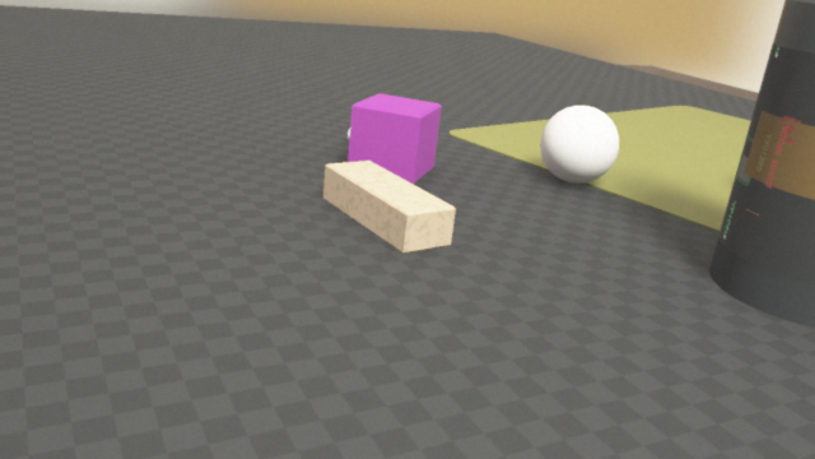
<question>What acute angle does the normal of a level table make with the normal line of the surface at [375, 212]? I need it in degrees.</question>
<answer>90</answer>
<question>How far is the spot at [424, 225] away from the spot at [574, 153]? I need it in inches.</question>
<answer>5</answer>
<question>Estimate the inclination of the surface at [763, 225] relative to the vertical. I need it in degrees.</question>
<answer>0</answer>
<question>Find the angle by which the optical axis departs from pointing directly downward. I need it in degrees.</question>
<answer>69</answer>
